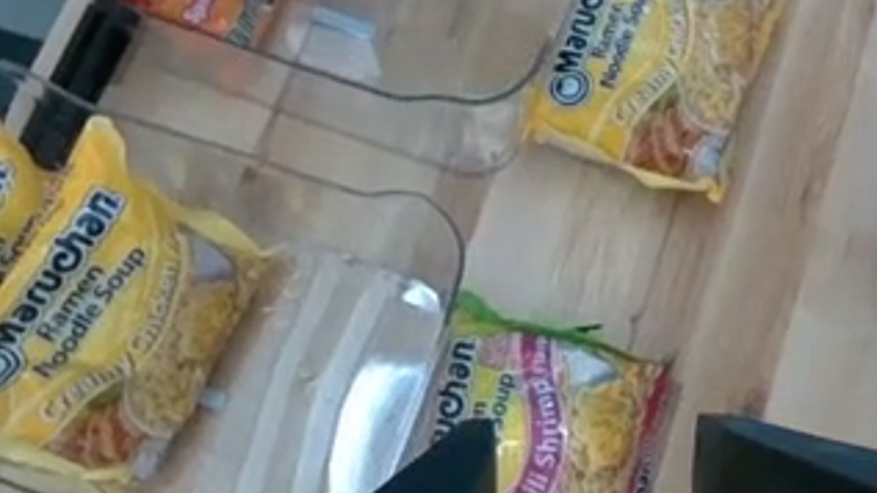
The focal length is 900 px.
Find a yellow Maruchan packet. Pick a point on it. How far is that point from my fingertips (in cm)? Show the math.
Where the fingertips would meet: at (594, 461), depth ≈ 11.0 cm
Yellow Maruchan packet: at (65, 391), depth ≈ 38.9 cm
Ahead = object depth − fingertip depth = 38.9 − 11.0 = 27.9 cm
Right of the fingertips ≈ -20.5 cm
Down from the fingertips ≈ 1.9 cm
Distance = √(ahead² + right² + down²) = √(27.9² + (-20.5)² + 1.9²) = 34.7 cm
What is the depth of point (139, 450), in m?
0.421
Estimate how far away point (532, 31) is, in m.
0.520
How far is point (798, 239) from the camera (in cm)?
48.9
